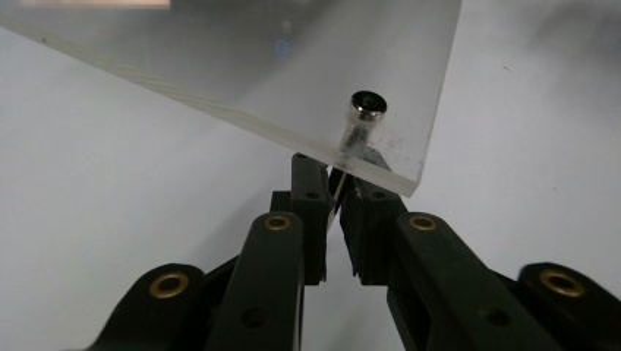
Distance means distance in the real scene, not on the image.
Input: distance the point at (x=465, y=337) and the point at (x=577, y=233)
A rough figure will do.
Output: The segment joining the point at (x=465, y=337) and the point at (x=577, y=233) has a length of 14 centimeters.
Input: The point at (x=170, y=50) and the point at (x=16, y=173): which is further from the camera?
Output: Measured from the camera, the farther of the point at (x=170, y=50) and the point at (x=16, y=173) is the point at (x=170, y=50).
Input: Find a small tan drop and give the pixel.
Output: I don't see a small tan drop.
